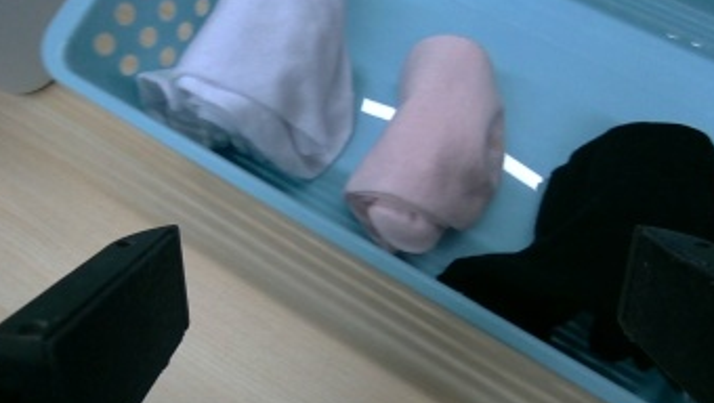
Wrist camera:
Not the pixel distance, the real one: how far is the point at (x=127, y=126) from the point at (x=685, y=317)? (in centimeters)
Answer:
26.4 cm
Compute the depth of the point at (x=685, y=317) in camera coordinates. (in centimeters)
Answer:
7.5 cm
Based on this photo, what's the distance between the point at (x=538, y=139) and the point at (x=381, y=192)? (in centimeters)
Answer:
9.8 cm
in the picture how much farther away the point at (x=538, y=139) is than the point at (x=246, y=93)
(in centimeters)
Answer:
4.9 cm
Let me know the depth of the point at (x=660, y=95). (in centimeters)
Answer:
22.5 cm
